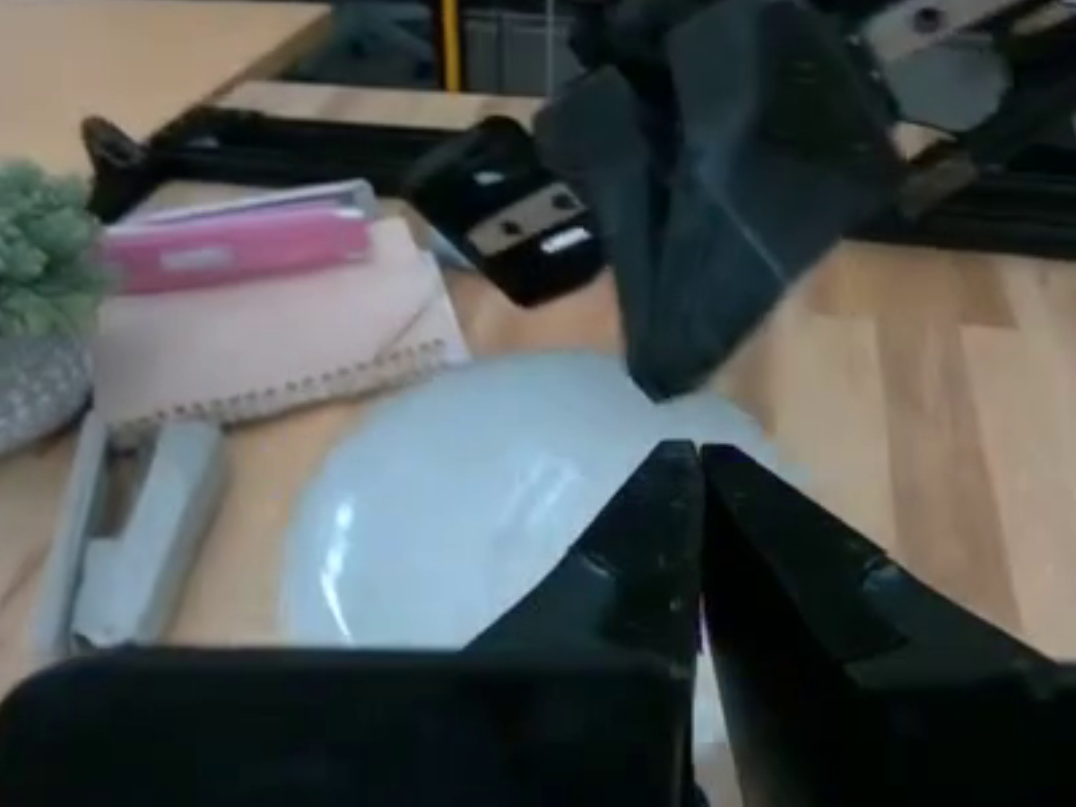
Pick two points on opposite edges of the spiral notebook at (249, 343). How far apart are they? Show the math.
Physical size ~ 18.1 cm
Endpoints: (95, 389), (441, 287)
Size in pixels = sqrt((441 - 95)**2 + (389 - 287)**2) = 361 px
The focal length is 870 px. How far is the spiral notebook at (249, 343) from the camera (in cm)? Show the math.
Distance = focal length * physical size / size in pixels = 870 * 18.1 / 361 = 43.6 cm
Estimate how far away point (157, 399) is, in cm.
41.6
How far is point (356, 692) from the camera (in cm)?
3.4
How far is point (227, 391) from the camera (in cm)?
41.9
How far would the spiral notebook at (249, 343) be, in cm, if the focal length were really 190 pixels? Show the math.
Distance = focal length * physical size / size in pixels = 190 * 18.1 / 361 = 9.5 cm
